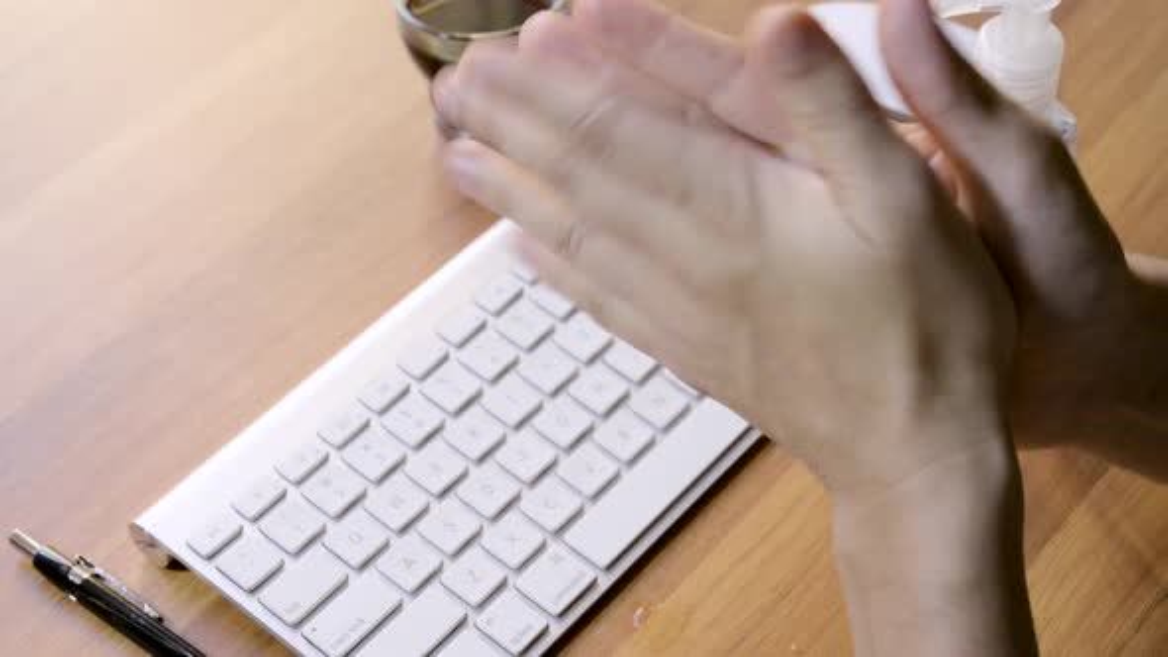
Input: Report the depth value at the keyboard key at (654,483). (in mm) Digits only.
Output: 753
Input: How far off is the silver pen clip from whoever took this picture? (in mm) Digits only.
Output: 745
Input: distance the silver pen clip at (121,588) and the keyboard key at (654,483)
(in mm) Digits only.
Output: 176
